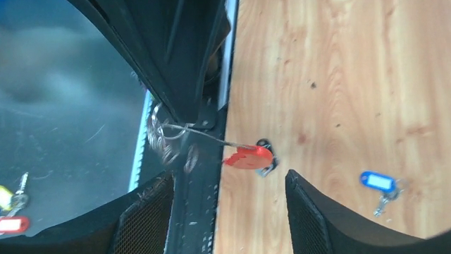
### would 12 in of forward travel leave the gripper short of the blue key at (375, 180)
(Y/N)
N.

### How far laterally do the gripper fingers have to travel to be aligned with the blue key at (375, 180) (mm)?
193 mm right or so.

